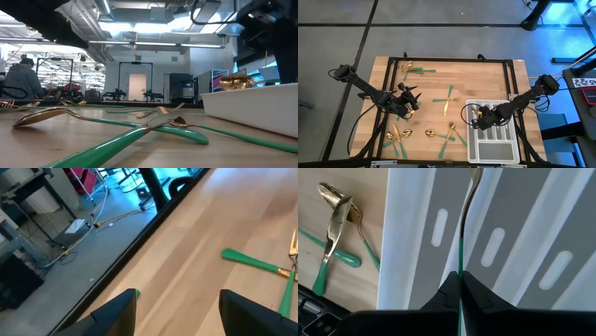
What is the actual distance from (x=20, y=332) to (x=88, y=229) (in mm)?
1866

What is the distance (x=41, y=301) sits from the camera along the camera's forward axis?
235.8 cm

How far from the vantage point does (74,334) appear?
0.062 metres

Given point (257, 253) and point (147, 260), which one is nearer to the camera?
point (257, 253)

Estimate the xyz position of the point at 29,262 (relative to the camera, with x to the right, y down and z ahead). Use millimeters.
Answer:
(-1568, 134, 2769)

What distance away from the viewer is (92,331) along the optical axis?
2.54 inches

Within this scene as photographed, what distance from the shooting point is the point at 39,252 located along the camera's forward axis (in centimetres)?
291.8

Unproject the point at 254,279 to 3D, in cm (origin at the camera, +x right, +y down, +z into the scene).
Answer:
(15.9, 4.1, 31.1)

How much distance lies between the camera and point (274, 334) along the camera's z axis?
0.061 meters

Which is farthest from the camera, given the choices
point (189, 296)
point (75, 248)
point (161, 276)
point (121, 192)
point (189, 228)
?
point (121, 192)

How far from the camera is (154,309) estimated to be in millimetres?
356

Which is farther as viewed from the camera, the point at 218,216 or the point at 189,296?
the point at 218,216

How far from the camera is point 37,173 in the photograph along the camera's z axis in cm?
325.5

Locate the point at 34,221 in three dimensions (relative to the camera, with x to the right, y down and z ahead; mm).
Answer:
(-1830, -480, 3432)

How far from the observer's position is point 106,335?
0.209 feet

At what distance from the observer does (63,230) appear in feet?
12.216

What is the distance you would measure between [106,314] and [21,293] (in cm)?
285.3

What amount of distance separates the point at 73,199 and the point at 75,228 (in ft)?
2.660

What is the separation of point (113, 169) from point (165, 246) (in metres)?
4.343

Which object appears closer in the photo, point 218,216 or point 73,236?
point 218,216

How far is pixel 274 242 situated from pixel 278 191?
165 mm

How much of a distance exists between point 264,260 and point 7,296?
2751 millimetres

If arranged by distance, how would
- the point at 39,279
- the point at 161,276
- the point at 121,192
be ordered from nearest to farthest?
the point at 161,276
the point at 39,279
the point at 121,192
